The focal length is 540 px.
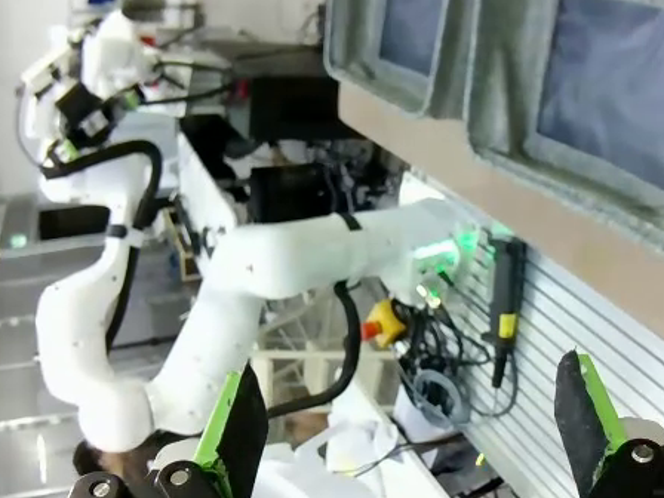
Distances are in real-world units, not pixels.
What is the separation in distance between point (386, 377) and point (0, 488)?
231.4cm

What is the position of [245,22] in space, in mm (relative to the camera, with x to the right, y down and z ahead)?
(-736, -1842, 4186)

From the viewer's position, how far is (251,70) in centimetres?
186.8

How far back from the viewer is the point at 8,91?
16.451ft

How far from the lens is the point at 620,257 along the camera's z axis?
48.0 centimetres

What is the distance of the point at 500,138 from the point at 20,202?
580.4cm

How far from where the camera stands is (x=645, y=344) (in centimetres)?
60.7

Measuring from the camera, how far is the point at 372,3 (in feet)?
2.595

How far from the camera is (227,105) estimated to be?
199.4 centimetres

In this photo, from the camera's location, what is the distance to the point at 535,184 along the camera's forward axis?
47.6cm

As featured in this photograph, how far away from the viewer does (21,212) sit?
5.006 m

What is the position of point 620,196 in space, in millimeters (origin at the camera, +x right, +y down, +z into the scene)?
(264, -48, 451)

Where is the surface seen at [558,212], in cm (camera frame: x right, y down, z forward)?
(24.1, -3.8, 55.0)

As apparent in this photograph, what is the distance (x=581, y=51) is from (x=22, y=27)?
6054 mm

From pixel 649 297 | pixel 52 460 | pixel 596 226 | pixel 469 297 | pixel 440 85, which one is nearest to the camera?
pixel 649 297

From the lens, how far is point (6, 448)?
2.763m

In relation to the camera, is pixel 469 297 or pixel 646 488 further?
pixel 469 297

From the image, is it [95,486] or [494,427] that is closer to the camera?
[95,486]

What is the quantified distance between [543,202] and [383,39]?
1.288 ft

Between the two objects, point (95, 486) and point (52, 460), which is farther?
point (52, 460)

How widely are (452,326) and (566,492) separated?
13.84 inches

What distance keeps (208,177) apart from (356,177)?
3.029 feet

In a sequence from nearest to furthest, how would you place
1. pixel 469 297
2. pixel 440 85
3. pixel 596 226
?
pixel 596 226 → pixel 440 85 → pixel 469 297
